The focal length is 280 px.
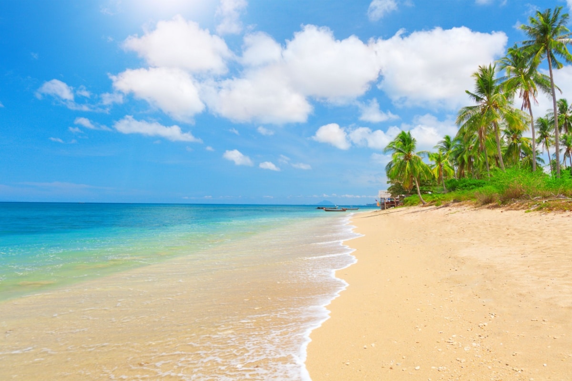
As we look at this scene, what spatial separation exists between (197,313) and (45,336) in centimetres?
210

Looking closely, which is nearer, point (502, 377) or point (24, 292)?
point (502, 377)

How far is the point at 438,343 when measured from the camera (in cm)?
325

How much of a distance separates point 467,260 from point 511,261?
2.70 feet

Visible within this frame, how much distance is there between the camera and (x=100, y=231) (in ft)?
71.3

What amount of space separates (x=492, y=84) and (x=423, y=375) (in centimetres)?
2939

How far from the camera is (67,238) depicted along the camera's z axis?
1728 centimetres

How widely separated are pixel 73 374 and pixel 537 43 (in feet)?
107

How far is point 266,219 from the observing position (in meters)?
37.0

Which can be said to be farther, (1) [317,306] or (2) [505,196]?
(2) [505,196]

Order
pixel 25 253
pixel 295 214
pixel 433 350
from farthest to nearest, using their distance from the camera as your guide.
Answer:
1. pixel 295 214
2. pixel 25 253
3. pixel 433 350

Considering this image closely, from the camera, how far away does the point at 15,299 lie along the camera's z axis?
5.91m

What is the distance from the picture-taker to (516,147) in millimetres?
35562

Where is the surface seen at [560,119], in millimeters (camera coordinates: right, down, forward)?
(32969, -8564, 33844)

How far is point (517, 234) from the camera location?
8367 mm

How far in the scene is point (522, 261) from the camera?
570 cm

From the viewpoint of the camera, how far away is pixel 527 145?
115 ft

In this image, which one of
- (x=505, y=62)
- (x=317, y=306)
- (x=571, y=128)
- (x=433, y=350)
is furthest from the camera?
(x=571, y=128)

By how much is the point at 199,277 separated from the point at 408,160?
31.2 m

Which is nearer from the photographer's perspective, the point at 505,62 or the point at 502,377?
the point at 502,377

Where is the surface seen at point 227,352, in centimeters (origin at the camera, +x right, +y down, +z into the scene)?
(-70, 195, 340)

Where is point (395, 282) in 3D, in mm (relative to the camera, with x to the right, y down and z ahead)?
(2291, 1913, 5871)

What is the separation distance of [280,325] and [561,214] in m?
11.5
